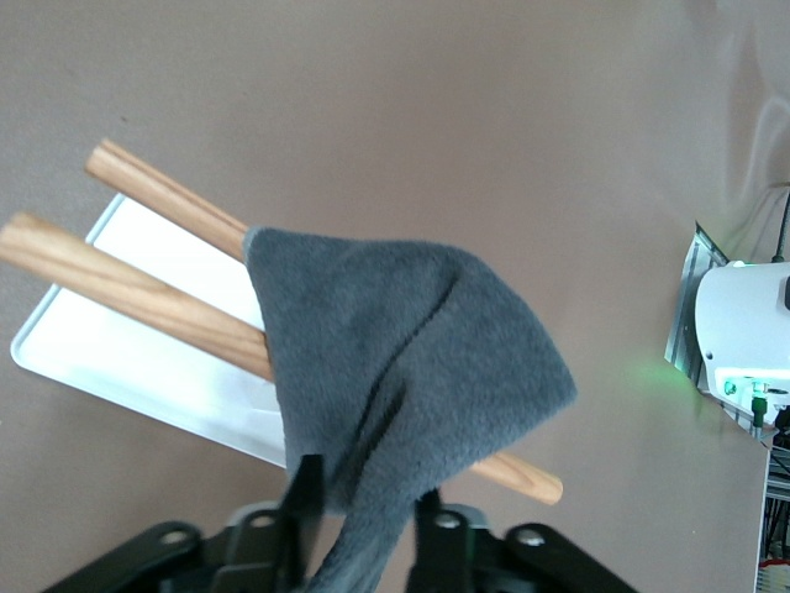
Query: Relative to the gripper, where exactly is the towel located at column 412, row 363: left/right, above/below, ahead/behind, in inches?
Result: 0.6 right; 1.8 up; 0.7 back
